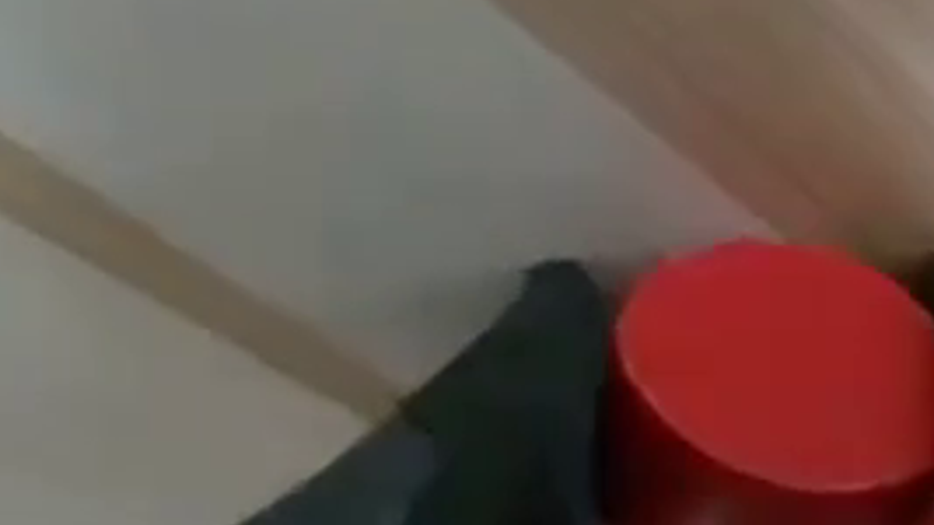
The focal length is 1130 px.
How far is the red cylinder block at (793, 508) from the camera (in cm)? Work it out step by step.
True span ≈ 2.4 cm
Edges: (603, 487), (916, 522)
Span in pixels = √((916 − 603)² + (522 − 487)²) = 315 px
Distance = focal length × true span / span in pixels = 1130 × 2.4 / 315 = 8.6 cm
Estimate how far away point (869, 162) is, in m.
0.10
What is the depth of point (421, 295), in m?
0.11
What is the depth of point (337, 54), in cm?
9.3
